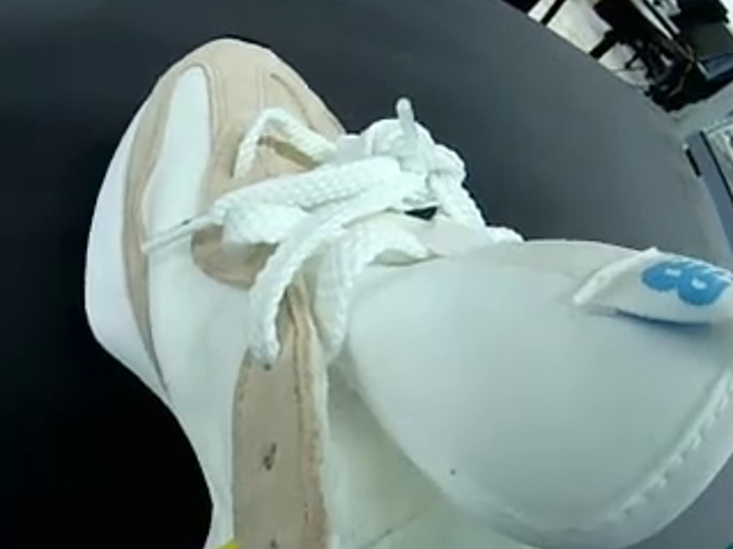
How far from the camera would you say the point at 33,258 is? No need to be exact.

around 17 centimeters

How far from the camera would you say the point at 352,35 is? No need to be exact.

around 33 centimeters

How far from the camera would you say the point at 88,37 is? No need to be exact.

around 23 centimeters

